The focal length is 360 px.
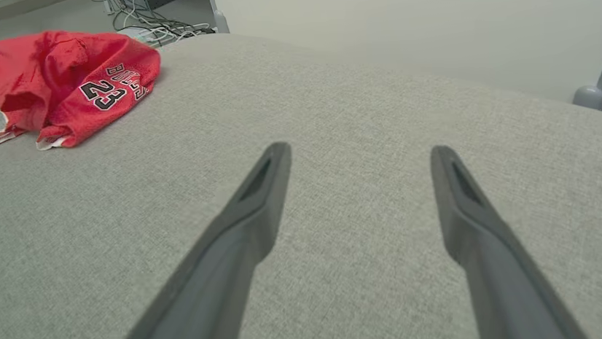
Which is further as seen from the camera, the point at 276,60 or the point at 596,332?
the point at 276,60

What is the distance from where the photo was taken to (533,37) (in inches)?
19.62

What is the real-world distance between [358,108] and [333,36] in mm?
548

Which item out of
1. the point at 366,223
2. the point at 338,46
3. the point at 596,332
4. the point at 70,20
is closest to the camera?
the point at 596,332

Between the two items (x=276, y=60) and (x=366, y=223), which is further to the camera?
(x=276, y=60)

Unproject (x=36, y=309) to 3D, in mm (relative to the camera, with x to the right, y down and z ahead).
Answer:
(-155, 82, 243)

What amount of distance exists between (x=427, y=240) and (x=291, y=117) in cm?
17.7

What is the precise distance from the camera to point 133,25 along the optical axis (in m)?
1.99

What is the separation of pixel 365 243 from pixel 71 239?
0.670ft

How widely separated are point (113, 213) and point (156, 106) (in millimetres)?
151

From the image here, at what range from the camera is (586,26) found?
17.24 inches

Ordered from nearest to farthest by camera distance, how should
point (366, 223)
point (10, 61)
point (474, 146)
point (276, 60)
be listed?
point (366, 223) → point (474, 146) → point (10, 61) → point (276, 60)

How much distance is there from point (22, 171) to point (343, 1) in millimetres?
618

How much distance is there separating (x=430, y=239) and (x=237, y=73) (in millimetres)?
318

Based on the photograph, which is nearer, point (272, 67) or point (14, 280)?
point (14, 280)

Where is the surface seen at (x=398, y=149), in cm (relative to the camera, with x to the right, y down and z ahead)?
(7.5, -1.6, 27.0)

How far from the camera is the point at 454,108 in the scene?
0.996 ft

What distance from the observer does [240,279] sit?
75mm

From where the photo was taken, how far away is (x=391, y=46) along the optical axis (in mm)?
711

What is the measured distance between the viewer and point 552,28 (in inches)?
18.55

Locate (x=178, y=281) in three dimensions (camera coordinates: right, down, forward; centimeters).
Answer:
(-2.2, 2.0, 7.1)

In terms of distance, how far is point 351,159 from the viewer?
0.27 m

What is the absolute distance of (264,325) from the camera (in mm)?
194
